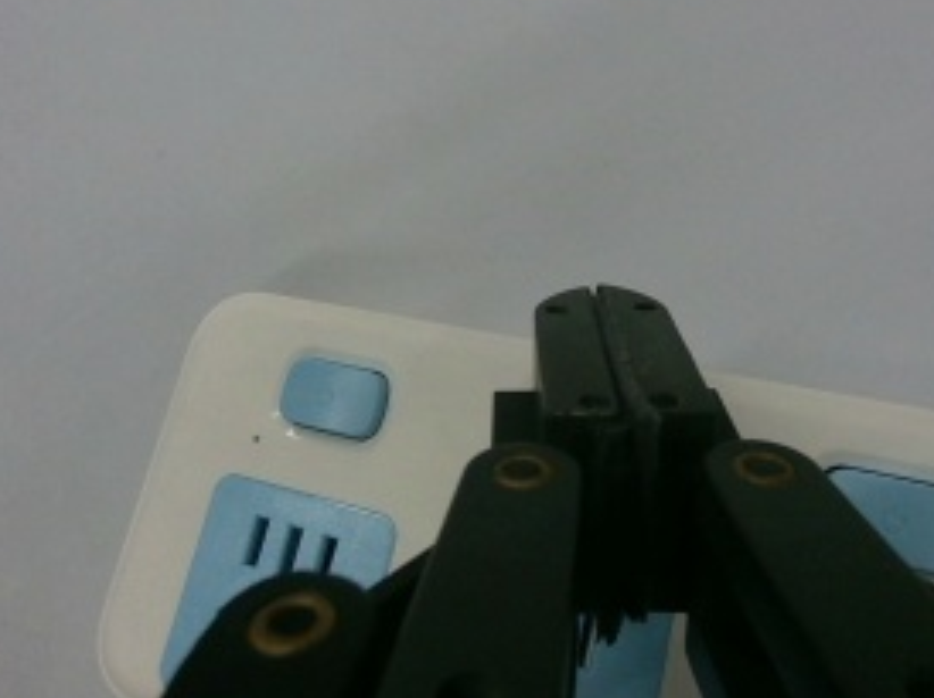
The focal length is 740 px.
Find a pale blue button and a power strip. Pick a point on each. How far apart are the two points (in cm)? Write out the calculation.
Pale blue button: at (335, 393), depth ≈ 12.2 cm
Power strip: at (270, 495), depth ≈ 12.1 cm
Difference across the image ≈ 2.0 cm
Depth difference = 12.2 - 12.1 = 0.1 cm
Total distance = √(difference across the image² + depth difference²) = √(2.0² + 0.1²) = 2.0 cm
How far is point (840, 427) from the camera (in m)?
0.104
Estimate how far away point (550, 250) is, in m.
0.154
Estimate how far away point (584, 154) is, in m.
0.159
